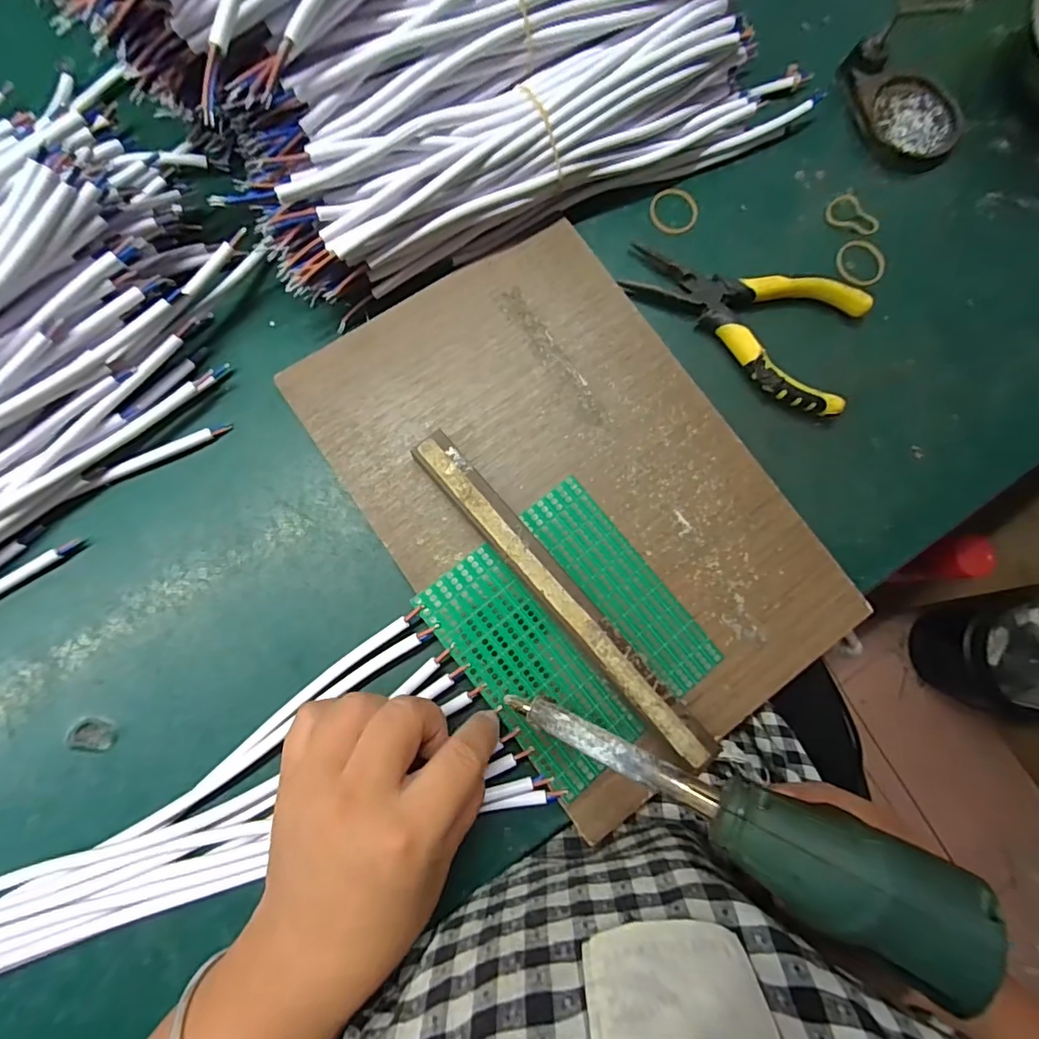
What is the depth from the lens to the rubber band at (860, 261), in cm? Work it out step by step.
Opposite edges: (834, 263), (886, 263)
Actual size across the line of sight ≈ 3.4 cm
Size in pixels = 886 - 834 = 52 px
Focal length ≈ 510 px
Depth = focal length * actual size / size in pixels = 510 * 3.4 / 52 = 33.3 cm
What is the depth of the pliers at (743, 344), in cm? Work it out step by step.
Opposite edges: (630, 246), (872, 309)
Actual size across the line of sight ≈ 15.0 cm
Size in pixels = sqrt((872 - 630)^2 + (309 - 246)^2) = 250 px
Depth = focal length * actual size / size in pixels = 510 * 15.0 / 250 = 30.6 cm
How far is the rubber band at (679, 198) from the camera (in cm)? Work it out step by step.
Opposite edges: (648, 212), (699, 212)
Actual size across the line of sight ≈ 3.3 cm
Size in pixels = 699 - 648 = 51 px
Depth = focal length * actual size / size in pixels = 510 * 3.3 / 51 = 33.0 cm
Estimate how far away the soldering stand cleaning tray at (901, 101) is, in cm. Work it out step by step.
Opposite edges: (843, 60), (947, 157)
Actual size across the line of sight ≈ 9.8 cm
Size in pixels = sqrt((947 - 843)^2 + (157 - 60)^2) = 142 px
Depth = focal length * actual size / size in pixels = 510 * 9.8 / 142 = 35.2 cm
